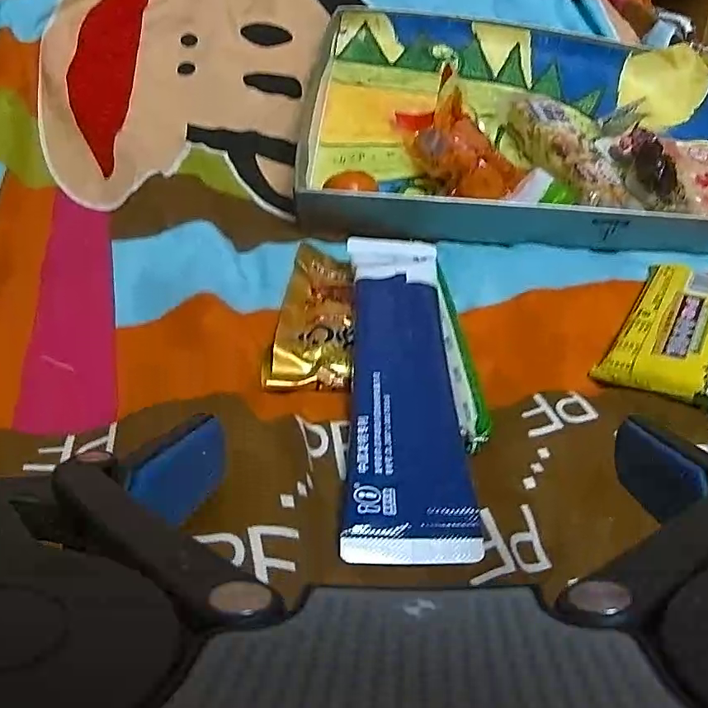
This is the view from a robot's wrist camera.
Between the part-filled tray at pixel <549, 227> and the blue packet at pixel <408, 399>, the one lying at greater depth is the part-filled tray.
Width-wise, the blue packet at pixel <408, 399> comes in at 4.6 cm.
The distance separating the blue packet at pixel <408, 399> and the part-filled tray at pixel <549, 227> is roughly 16.6 cm.
